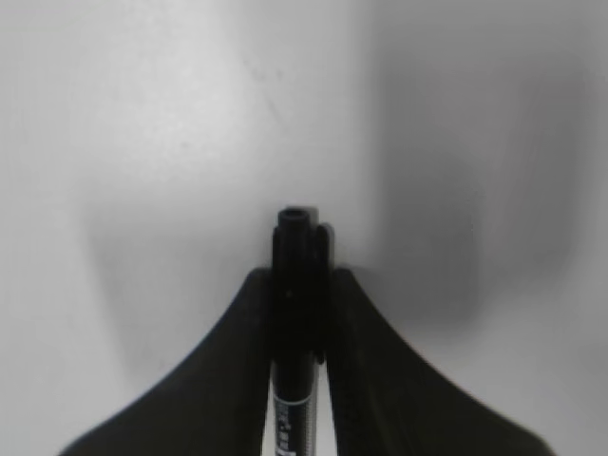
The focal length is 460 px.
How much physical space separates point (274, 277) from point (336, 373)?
2.6cm

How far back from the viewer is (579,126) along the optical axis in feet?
0.348

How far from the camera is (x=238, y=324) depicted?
0.090 metres

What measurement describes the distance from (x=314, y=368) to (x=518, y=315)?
5.6cm

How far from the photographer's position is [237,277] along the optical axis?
119 millimetres

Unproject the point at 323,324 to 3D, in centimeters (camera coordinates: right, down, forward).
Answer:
(0.4, 2.8, 11.4)

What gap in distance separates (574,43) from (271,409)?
11.7cm

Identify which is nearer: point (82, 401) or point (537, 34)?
point (537, 34)

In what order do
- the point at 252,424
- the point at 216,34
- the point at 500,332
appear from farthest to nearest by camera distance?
the point at 500,332, the point at 216,34, the point at 252,424

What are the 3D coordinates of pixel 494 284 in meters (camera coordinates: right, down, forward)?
(0.049, 0.019, 0.121)

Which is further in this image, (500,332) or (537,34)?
(500,332)

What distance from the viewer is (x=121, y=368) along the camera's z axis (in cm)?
12.9

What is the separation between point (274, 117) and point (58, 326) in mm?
80

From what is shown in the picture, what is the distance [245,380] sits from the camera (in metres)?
0.074

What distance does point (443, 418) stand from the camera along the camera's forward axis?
0.062m

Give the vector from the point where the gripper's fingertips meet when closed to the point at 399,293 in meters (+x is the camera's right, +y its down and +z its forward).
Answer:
(0.026, -0.004, 0.001)

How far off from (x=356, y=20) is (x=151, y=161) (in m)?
0.055

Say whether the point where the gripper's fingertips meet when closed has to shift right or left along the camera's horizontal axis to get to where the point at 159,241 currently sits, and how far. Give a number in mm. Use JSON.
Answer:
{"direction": "left", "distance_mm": 35}

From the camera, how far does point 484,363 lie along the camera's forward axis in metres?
0.130

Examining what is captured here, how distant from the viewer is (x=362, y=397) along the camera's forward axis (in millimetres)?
71

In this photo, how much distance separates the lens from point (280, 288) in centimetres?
11.1

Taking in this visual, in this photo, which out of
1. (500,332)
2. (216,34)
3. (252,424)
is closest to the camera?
(252,424)

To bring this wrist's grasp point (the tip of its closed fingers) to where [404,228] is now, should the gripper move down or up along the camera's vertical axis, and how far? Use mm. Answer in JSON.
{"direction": "up", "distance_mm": 21}

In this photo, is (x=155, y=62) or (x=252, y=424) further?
(x=155, y=62)

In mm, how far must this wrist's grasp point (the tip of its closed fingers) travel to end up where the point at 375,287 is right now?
20

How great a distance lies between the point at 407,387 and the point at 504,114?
0.066 meters

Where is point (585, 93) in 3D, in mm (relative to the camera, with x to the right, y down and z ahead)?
(61, -26, 103)
